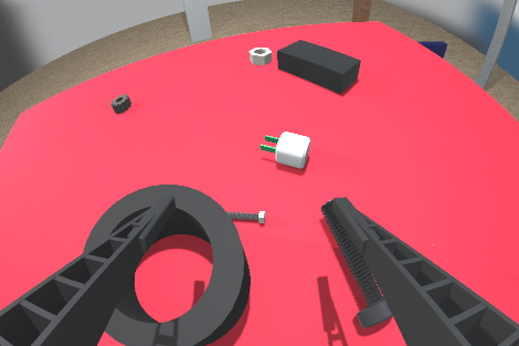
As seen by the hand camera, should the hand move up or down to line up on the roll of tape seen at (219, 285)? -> down
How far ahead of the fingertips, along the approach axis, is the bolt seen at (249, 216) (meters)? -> 0.064 metres
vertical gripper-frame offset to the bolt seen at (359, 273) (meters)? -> down by 0.059 metres
